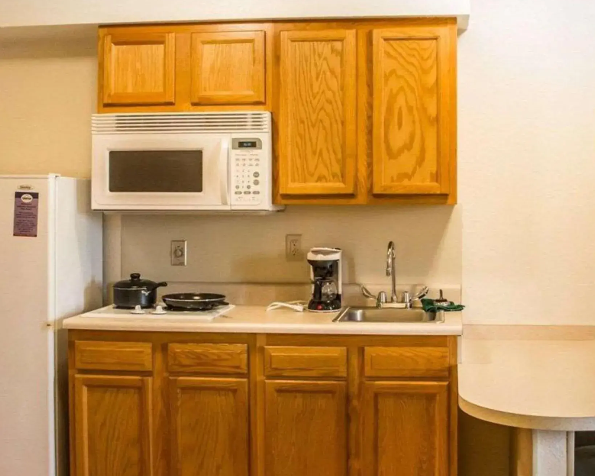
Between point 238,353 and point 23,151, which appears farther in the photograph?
point 23,151

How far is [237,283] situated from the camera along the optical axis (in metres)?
3.64

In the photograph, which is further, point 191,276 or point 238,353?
point 191,276

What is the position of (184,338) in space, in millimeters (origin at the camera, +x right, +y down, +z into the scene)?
(-438, 389, 3158)

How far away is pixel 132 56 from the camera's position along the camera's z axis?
11.1 ft

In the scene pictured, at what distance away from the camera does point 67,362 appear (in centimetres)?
336

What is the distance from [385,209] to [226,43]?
1.01m

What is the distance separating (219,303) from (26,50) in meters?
1.56

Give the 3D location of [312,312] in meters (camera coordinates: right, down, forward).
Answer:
(0.06, 0.31, 3.38)

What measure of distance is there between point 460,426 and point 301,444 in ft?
2.73

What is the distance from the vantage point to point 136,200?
335cm

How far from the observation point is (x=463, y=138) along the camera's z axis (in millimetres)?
3509

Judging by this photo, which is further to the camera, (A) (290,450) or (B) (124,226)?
(B) (124,226)

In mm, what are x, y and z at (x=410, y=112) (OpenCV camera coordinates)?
(463, -513, 3215)

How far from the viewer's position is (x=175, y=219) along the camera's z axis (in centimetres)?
368

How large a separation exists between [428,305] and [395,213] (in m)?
0.49

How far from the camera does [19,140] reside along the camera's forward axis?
3.80m

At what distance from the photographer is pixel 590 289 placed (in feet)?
11.4

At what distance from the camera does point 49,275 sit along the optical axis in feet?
10.6

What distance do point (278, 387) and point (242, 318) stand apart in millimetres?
325

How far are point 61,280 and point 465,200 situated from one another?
1756 mm
